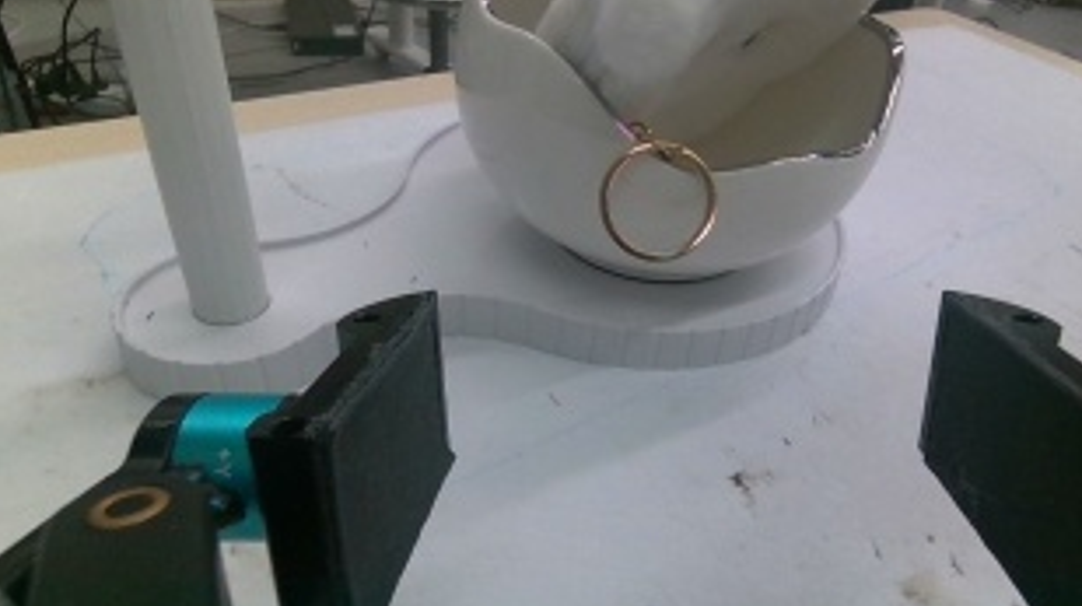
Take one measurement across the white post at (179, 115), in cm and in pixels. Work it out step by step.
Physical size: about 1.9 cm
Opposite edges: (145, 124), (230, 103)
Apparent size = sqrt((230 - 145)^2 + (124 - 103)^2) = 88 px
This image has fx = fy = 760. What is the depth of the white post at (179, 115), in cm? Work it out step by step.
Distance = focal length * physical size / apparent size = 760 * 1.9 / 88 = 16.4 cm
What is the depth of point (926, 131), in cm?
42.2
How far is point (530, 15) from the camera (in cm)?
22.5
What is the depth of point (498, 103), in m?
0.208
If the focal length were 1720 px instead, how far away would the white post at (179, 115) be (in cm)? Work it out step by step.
Distance = focal length * physical size / apparent size = 1720 * 1.9 / 88 = 37.1 cm
